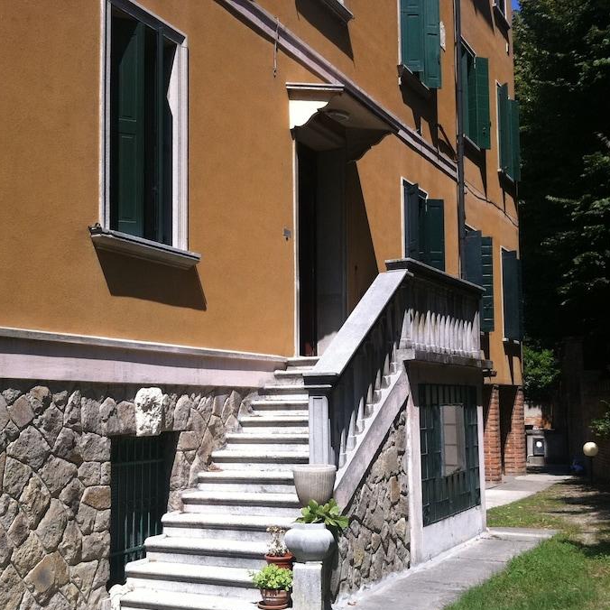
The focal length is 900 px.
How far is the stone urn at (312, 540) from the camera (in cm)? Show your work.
Opposite edges: (283, 541), (334, 541)
Real size ≈ 34.2 cm
Size in the image = 334 - 283 = 51 px
Depth = focal length × real size / size in the image = 900 × 34.2 / 51 = 603.5 cm
